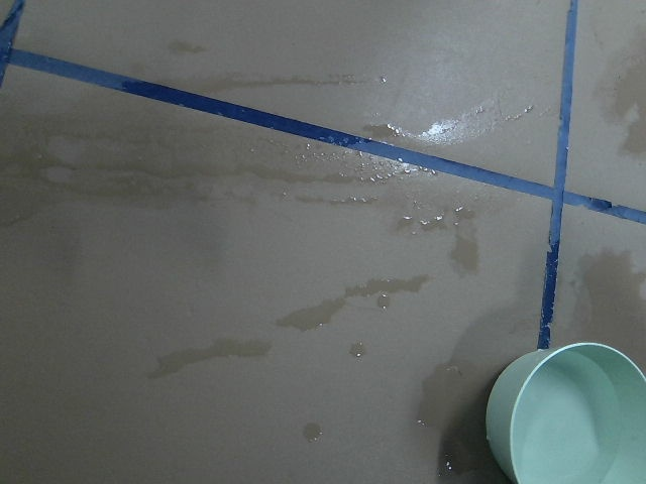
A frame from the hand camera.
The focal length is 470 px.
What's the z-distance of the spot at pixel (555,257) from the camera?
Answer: Around 0.363 metres.
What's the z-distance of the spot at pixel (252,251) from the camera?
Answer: Around 0.305 metres.
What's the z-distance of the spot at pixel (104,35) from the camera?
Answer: Around 0.294 metres.
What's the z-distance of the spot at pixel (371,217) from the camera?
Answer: Around 0.328 metres.
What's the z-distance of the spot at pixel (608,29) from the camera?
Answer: Around 0.398 metres.
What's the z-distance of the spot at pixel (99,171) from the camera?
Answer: Around 0.286 metres.
